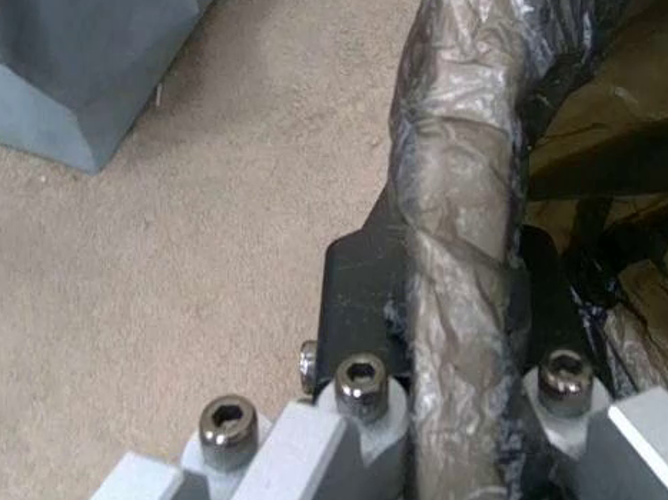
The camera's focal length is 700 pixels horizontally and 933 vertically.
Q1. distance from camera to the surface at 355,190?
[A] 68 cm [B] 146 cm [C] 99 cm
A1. [A] 68 cm

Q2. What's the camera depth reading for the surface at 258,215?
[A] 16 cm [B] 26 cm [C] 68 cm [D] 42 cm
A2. [C] 68 cm

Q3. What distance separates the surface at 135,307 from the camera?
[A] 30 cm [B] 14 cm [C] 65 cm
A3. [C] 65 cm

